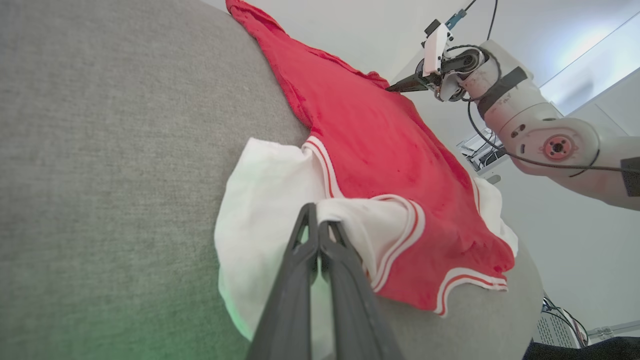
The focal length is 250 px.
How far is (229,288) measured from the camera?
0.353 ft

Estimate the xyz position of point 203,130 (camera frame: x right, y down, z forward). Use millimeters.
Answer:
(-68, -25, 147)

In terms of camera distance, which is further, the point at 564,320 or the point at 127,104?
the point at 564,320

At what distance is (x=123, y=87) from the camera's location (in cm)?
13.2

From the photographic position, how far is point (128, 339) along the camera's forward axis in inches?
3.35

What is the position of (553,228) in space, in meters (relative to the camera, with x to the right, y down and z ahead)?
(1.011, 0.242, 1.025)

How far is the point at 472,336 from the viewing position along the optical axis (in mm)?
218

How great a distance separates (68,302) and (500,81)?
470 millimetres

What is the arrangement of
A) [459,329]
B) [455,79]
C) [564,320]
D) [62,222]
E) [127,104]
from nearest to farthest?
[62,222] < [127,104] < [459,329] < [455,79] < [564,320]

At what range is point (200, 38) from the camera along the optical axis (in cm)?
19.8

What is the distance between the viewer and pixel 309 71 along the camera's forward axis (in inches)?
10.28

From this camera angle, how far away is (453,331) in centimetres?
20.2

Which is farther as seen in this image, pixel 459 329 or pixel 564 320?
pixel 564 320

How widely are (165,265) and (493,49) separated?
454mm

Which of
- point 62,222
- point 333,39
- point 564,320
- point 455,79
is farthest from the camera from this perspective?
point 564,320

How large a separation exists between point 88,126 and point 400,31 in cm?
67.2

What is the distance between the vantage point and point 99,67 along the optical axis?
0.131 m

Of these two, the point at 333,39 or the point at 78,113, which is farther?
the point at 333,39

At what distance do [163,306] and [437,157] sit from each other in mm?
353

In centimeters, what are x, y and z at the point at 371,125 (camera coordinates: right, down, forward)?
(5.8, -5.1, 27.0)

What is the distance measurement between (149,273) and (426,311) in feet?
0.623

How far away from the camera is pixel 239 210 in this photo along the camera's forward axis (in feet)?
0.399

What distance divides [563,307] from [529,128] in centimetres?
115.7
